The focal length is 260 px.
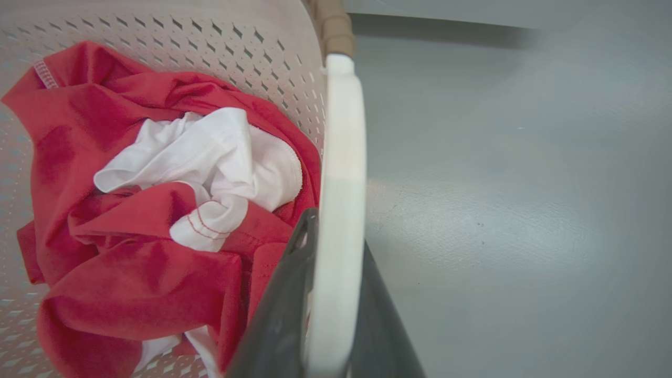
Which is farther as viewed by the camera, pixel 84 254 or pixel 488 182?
pixel 488 182

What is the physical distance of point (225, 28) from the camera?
0.149 metres

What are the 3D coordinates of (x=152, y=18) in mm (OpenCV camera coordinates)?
(-112, -116, 152)

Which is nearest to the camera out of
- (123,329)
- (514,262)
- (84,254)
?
(123,329)

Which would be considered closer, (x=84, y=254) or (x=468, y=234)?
(x=84, y=254)

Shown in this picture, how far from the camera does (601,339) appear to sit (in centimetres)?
17.5

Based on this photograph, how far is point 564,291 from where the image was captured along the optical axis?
182mm

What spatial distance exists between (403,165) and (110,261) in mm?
199

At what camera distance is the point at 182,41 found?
16.1cm

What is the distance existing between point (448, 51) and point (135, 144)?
0.237m

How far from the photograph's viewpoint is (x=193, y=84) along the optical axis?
0.170m

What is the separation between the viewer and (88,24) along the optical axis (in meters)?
0.156

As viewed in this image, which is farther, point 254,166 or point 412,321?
point 412,321

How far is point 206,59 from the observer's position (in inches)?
6.60

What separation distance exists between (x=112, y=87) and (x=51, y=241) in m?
0.105

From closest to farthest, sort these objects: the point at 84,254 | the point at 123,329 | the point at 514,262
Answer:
the point at 123,329
the point at 84,254
the point at 514,262

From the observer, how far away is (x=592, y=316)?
177 mm

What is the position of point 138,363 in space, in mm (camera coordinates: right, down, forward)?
(-112, 88, 142)

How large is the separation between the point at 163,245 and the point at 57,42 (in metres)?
0.170

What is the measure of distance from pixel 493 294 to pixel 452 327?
0.130ft

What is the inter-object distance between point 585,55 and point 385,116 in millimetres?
158

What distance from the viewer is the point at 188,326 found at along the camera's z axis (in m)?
0.132

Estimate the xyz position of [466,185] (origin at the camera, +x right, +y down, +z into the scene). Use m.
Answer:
(0.101, -0.018, 0.200)
